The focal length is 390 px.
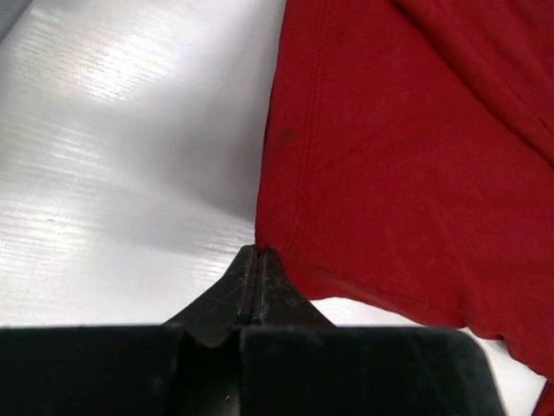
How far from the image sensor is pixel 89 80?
19.1cm

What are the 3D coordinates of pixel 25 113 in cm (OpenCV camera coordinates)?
(-12.1, -4.5, 18.5)

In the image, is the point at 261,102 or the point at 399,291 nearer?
the point at 261,102

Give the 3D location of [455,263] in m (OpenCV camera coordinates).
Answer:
(0.129, 0.040, 0.282)

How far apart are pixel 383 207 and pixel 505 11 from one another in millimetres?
146

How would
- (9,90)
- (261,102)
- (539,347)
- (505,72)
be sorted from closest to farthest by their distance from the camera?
(9,90) → (261,102) → (505,72) → (539,347)

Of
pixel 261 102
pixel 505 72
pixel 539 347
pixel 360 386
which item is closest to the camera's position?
pixel 360 386

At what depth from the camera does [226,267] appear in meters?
0.236

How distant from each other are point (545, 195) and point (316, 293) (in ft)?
0.654

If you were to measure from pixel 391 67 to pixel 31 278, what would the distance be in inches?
9.30

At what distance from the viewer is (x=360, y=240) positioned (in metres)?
0.252

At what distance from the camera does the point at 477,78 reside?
0.252 m

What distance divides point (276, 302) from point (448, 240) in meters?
0.223

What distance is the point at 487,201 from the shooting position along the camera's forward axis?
0.932 feet

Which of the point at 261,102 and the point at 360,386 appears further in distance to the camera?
the point at 261,102

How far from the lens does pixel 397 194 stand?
257 mm

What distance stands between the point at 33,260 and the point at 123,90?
100mm

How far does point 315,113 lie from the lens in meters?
0.226

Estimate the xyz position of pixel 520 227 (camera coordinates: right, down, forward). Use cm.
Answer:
(18.9, 1.5, 30.1)

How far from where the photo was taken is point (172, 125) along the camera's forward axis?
0.683 ft

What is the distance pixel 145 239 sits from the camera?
0.217 metres

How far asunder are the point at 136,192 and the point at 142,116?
0.040m
